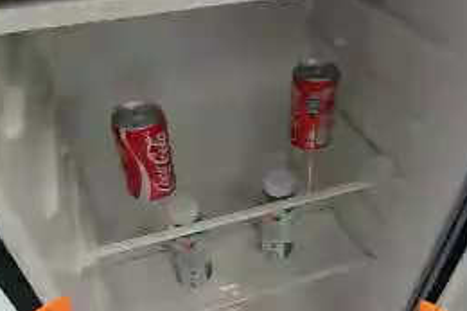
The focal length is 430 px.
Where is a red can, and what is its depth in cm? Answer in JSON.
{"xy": [139, 123], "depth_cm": 44.4}
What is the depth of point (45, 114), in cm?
46.2
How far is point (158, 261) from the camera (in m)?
0.630
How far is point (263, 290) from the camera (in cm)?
64.9
